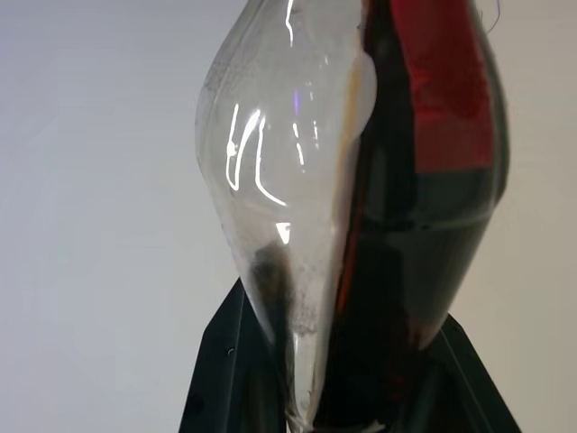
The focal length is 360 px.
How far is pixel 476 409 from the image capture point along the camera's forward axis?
6.2 centimetres

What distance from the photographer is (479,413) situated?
0.062 metres

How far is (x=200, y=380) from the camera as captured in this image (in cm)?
6.0

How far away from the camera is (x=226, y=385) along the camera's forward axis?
0.195 ft

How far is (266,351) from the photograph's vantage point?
65 millimetres

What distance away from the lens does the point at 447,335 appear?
0.238 ft
